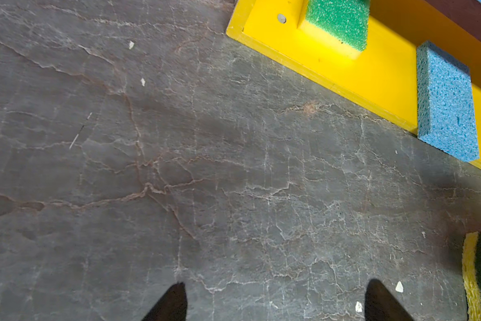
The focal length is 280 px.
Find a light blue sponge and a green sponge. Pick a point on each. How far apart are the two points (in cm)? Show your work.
Light blue sponge: pixel (446, 111), depth ~ 30.6 cm
Green sponge: pixel (334, 13), depth ~ 26.6 cm
Difference in the image plane ~ 15.7 cm
Depth difference = 30.6 - 26.6 = 4.0 cm
Total distance = sqrt(difference in the image plane**2 + depth difference**2) = sqrt(15.7**2 + 4.0**2) = 16.2 cm
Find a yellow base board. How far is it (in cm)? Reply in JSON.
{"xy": [375, 80], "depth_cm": 29.6}
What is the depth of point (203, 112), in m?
0.216
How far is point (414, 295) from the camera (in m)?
0.250
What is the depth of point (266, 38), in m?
0.249
